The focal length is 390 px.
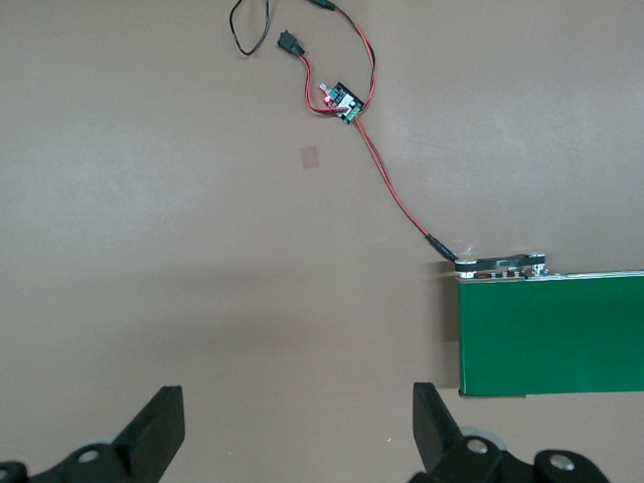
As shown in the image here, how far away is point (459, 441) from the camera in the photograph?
0.362 ft

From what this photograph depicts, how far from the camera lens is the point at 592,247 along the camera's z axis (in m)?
0.537

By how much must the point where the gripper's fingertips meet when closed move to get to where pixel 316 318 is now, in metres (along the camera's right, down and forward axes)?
(-0.003, 0.045, 0.413)

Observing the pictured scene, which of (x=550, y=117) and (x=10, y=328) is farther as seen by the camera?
(x=10, y=328)

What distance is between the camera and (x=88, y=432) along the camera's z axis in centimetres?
62.4

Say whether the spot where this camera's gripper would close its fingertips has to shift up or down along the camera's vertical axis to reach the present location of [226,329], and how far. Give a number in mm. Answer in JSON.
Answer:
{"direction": "down", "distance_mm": 64}

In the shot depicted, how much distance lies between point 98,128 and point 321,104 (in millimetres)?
332

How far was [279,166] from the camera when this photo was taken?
55.8 cm

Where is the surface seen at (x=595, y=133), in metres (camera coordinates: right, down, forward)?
(0.365, -0.152, 0.522)

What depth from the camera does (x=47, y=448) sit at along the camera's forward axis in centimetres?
63.2

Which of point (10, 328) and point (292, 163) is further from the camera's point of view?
point (10, 328)

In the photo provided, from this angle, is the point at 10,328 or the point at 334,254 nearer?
the point at 334,254

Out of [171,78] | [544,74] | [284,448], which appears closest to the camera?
[544,74]

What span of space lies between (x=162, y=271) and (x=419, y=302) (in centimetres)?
38.5

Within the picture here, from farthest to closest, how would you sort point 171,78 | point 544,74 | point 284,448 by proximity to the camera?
point 284,448, point 171,78, point 544,74

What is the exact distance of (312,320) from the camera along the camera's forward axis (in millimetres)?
578

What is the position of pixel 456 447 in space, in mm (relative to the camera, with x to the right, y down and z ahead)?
(36, 56, 107)

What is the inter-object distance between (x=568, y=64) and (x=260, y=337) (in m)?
0.572

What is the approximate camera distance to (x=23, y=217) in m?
0.594

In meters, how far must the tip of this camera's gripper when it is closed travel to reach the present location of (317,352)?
0.429

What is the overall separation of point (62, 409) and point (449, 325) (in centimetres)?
62.3

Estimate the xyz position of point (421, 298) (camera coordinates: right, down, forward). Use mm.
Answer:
(138, 76, 563)

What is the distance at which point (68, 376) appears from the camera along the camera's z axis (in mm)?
617

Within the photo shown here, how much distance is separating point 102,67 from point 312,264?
0.418 meters

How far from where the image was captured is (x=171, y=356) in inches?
23.62

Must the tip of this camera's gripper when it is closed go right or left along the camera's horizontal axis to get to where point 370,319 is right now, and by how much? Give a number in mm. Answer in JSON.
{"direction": "right", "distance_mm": 77}

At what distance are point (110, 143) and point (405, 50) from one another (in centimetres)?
44.4
